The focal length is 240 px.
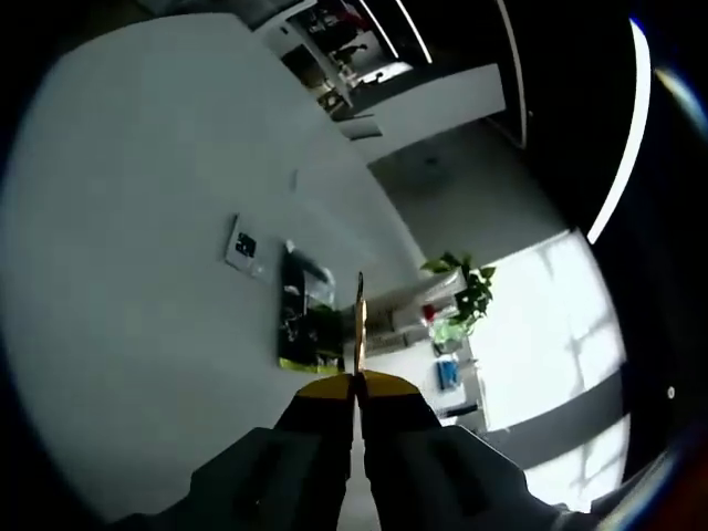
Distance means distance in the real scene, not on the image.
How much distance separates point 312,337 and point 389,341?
0.371 ft

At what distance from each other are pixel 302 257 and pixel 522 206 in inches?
118.03

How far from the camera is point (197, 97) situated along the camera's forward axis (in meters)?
0.195

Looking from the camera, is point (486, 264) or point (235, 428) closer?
point (235, 428)

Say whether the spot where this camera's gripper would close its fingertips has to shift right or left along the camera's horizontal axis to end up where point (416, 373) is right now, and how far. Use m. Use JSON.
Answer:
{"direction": "right", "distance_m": 0.161}

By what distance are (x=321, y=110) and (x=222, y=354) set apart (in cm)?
84.4

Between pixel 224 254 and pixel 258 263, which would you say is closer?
pixel 224 254

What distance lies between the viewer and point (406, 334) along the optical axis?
1.017ft

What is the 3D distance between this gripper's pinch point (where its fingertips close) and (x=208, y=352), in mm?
116

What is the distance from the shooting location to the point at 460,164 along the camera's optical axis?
2.901 m

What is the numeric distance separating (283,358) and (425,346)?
26.75 inches

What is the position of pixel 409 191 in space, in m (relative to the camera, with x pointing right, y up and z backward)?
(0.719, 1.024, -3.110)

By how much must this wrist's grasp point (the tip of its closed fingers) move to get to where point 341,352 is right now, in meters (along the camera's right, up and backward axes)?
(-0.020, -0.066, -0.175)

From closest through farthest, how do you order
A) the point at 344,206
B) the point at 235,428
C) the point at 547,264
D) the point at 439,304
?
the point at 235,428
the point at 439,304
the point at 344,206
the point at 547,264

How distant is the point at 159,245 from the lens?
13.4cm

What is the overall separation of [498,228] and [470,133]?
1792 mm

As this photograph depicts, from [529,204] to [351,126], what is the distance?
234.1cm

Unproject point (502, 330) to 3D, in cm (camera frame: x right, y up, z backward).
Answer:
(150.2, -67.3, -204.1)

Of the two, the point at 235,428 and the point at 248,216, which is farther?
the point at 248,216

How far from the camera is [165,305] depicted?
4.96 inches

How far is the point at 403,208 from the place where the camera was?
3074mm

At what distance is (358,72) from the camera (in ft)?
12.635

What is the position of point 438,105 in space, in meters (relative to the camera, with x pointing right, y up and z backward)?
(0.949, 1.886, -2.185)

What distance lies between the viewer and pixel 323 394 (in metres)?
0.086

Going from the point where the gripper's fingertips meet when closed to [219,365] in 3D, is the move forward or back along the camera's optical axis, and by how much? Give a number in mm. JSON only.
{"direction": "forward", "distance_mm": 25}

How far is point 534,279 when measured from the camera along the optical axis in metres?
2.039

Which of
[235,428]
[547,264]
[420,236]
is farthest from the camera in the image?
[420,236]
